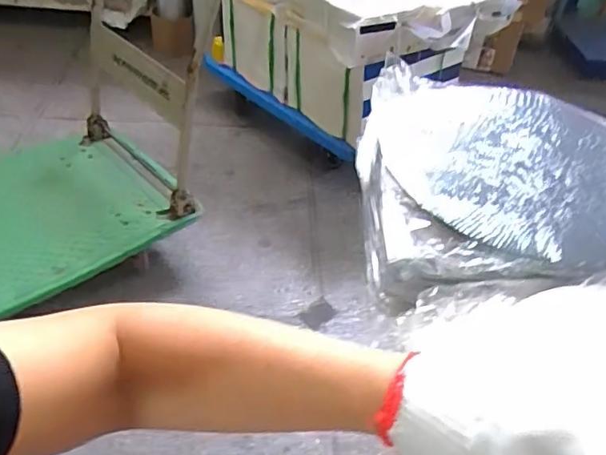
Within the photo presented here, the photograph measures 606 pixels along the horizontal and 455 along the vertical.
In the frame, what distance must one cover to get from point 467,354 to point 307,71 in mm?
1550

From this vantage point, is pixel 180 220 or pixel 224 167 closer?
pixel 180 220

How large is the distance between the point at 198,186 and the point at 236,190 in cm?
14.1

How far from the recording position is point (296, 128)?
2102mm

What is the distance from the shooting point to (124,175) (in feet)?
5.578

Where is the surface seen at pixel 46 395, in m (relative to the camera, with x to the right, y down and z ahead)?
(-0.140, 0.091, 0.308)

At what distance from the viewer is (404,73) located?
2.236ft

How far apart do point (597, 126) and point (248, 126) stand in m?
1.686

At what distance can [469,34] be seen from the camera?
1.706m

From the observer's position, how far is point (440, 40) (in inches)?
66.20

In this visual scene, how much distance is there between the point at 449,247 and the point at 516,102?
10.76 inches

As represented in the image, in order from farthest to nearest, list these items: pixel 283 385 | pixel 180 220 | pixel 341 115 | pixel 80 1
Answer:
pixel 80 1 → pixel 341 115 → pixel 180 220 → pixel 283 385

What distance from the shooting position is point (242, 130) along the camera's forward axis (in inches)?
86.43

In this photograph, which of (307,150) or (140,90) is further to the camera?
(307,150)

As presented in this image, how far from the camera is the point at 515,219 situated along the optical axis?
514 mm

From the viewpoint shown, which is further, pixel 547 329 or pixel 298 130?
pixel 298 130

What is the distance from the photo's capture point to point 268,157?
2.081 metres

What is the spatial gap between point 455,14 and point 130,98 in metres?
1.319

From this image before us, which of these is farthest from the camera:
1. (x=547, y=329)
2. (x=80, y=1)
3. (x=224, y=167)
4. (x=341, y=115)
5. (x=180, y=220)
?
(x=80, y=1)

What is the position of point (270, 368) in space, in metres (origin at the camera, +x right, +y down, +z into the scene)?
(-0.019, 0.084, 0.335)

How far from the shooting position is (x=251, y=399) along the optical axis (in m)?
0.345

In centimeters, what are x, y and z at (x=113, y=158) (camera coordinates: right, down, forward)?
(-59.0, -21.6, 176.1)

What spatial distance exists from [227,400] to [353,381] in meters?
0.080
